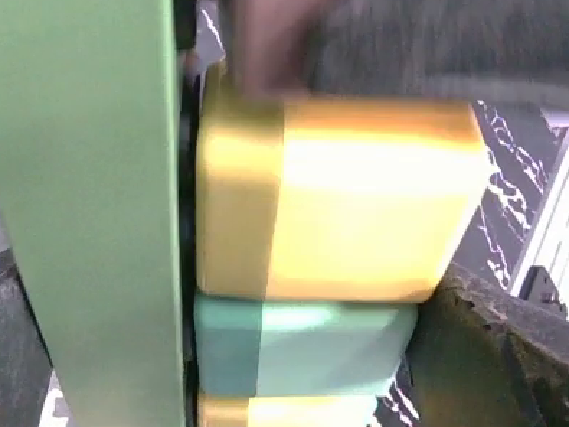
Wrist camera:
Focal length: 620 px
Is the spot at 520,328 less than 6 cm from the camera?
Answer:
No.
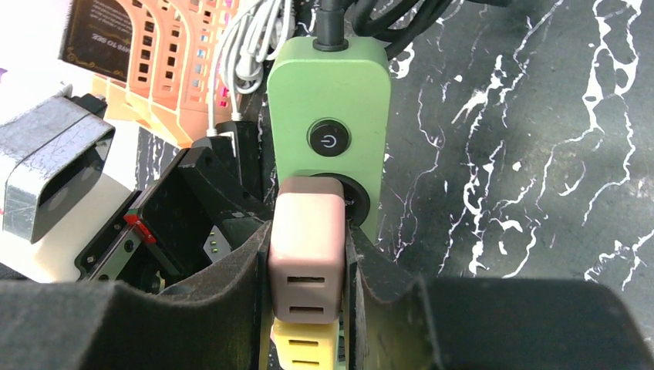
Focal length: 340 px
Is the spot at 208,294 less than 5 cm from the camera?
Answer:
No.
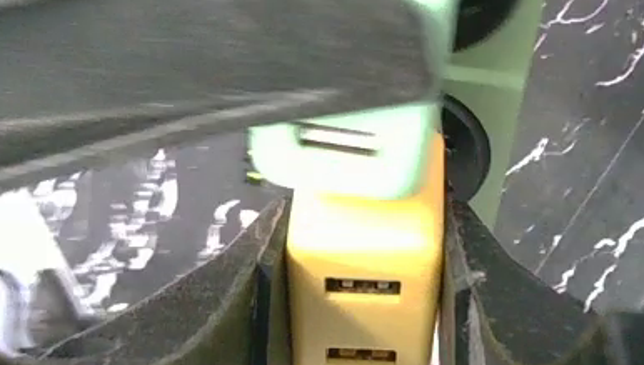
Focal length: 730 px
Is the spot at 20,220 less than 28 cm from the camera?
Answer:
No.
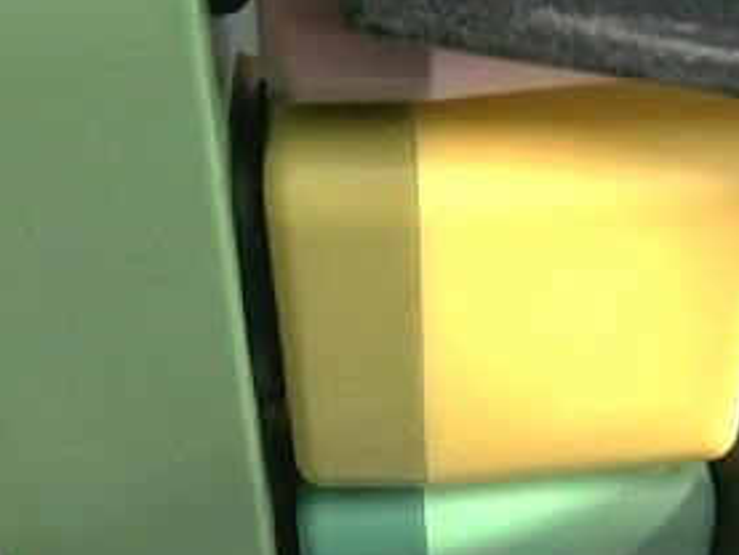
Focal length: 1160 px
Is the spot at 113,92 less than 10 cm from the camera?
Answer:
Yes.
